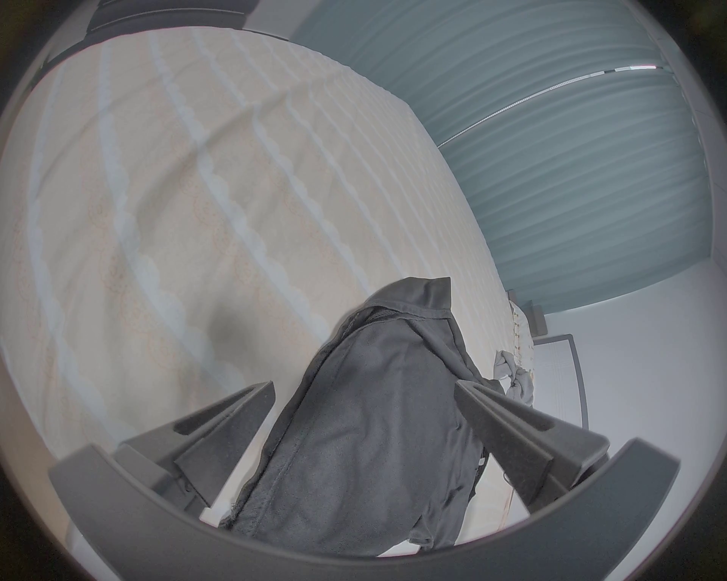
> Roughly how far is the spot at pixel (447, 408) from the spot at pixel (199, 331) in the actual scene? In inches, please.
12.6 in.
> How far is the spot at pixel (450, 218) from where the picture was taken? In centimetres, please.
54.8 cm.
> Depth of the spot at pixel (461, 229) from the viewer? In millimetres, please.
623 mm.
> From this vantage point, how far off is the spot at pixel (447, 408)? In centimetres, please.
25.7 cm.
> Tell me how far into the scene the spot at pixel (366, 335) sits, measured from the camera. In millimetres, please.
185 mm.
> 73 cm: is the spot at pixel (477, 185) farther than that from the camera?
Yes.
